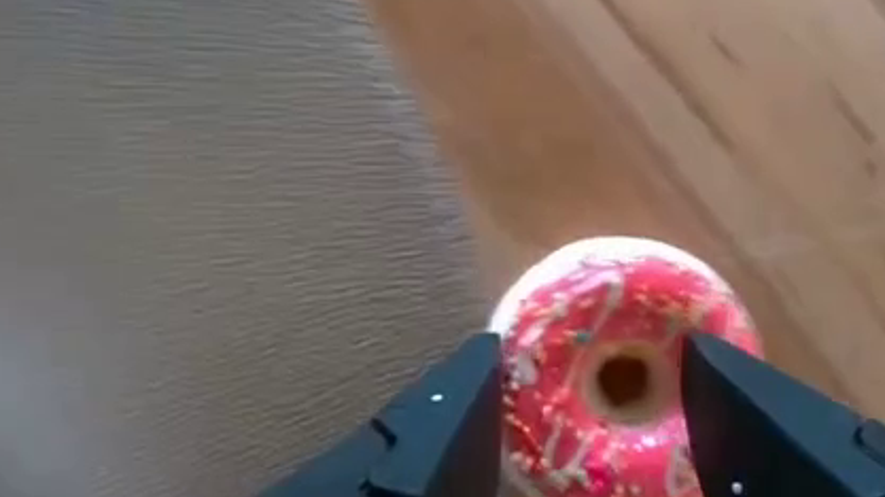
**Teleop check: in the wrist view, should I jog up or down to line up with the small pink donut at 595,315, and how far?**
up: 0.6 centimetres

